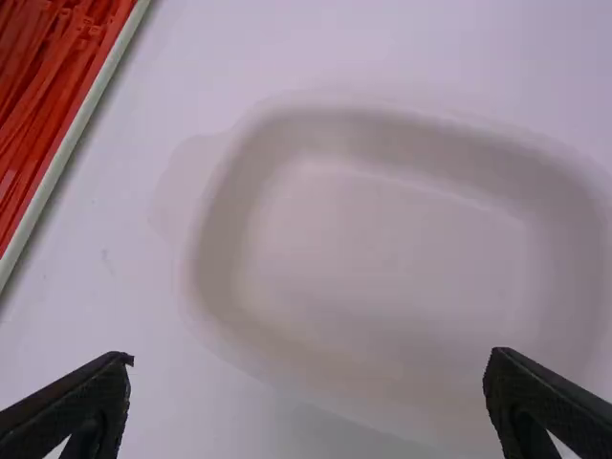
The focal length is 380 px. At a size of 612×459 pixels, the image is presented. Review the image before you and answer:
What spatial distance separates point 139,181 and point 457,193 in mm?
195

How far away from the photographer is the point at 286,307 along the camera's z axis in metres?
0.20

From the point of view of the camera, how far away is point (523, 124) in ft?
0.72

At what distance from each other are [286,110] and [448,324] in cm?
13.8

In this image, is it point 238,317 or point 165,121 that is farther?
point 165,121

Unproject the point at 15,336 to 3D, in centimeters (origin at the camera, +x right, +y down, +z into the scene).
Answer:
(-17.3, 6.1, 22.0)

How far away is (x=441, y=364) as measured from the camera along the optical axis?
7.19 inches

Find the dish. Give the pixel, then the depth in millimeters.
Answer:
(382, 259), 202 millimeters

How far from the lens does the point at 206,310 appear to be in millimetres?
174

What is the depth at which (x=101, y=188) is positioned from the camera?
244mm

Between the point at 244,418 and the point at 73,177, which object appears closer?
the point at 244,418

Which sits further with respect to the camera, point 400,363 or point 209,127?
point 209,127

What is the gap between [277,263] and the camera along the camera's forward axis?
20.9cm

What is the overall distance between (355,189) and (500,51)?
133 mm

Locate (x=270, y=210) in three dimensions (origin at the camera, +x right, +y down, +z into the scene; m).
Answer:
(-0.021, -0.013, 0.218)

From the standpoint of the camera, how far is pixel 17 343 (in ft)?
0.72

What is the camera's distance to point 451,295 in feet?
0.63

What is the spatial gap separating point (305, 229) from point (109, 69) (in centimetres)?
18.6
